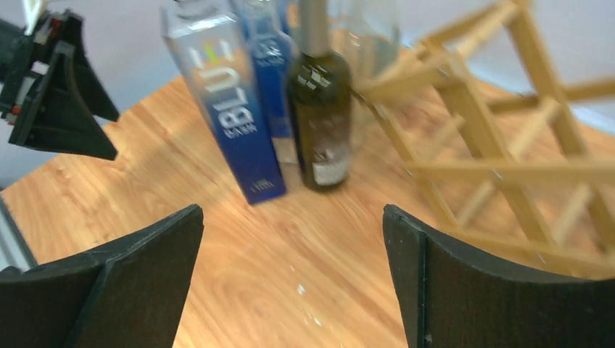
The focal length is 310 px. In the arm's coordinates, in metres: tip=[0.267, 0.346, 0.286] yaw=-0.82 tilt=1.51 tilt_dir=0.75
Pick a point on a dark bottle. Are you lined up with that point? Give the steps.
Dark bottle: pixel (319, 109)
Going straight down, the gripper lands at: (318, 325)
Error right in the picture ≈ 0.014 m
Error up in the picture ≈ 0.166 m
Picture right, in the arm's axes = (cos(yaw), sin(yaw)) = (cos(-0.82), sin(-0.82)) = (0.682, -0.731)
Picture up, in the arm's axes = (-sin(yaw), cos(yaw)) = (0.731, 0.682)
Move = error right · picture right + error up · picture up = 0.014 · (0.682, -0.731) + 0.166 · (0.731, 0.682) = (0.131, 0.103) m
New position = tip + move = (0.267, 0.346) + (0.131, 0.103) = (0.398, 0.449) m
Length of the move = √(0.131² + 0.103²) = 0.167 m
Lined up (within 0.02 m)? 0.167 ≥ 0.02, so no
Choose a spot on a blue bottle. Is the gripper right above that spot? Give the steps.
Blue bottle: pixel (232, 109)
Going straight down, the gripper lands at: (318, 325)
Error right in the picture ≈ -0.070 m
Error up in the picture ≈ 0.157 m
Picture right, in the arm's axes = (cos(yaw), sin(yaw)) = (cos(-0.82), sin(-0.82)) = (0.682, -0.731)
Picture up, in the arm's axes = (-sin(yaw), cos(yaw)) = (0.731, 0.682)
Move = error right · picture right + error up · picture up = -0.070 · (0.682, -0.731) + 0.157 · (0.731, 0.682) = (0.067, 0.158) m
New position = tip + move = (0.267, 0.346) + (0.067, 0.158) = (0.334, 0.504) m
Length of the move = √(0.067² + 0.158²) = 0.172 m
Lined up (within 0.02 m)? 0.172 ≥ 0.02, so no
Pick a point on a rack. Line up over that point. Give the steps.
Rack: pixel (493, 145)
Going straight down, the gripper lands at: (318, 325)
Error right in the picture ≈ 0.164 m
Error up in the picture ≈ 0.107 m
Picture right, in the arm's axes = (cos(yaw), sin(yaw)) = (cos(-0.82), sin(-0.82)) = (0.682, -0.731)
Picture up, in the arm's axes = (-sin(yaw), cos(yaw)) = (0.731, 0.682)
Move = error right · picture right + error up · picture up = 0.164 · (0.682, -0.731) + 0.107 · (0.731, 0.682) = (0.190, -0.047) m
New position = tip + move = (0.267, 0.346) + (0.190, -0.047) = (0.457, 0.299) m
Length of the move = √(0.190² + (-0.047)²) = 0.196 m
Lined up to begin with (within 0.02 m)? 0.196 ≥ 0.02, so no
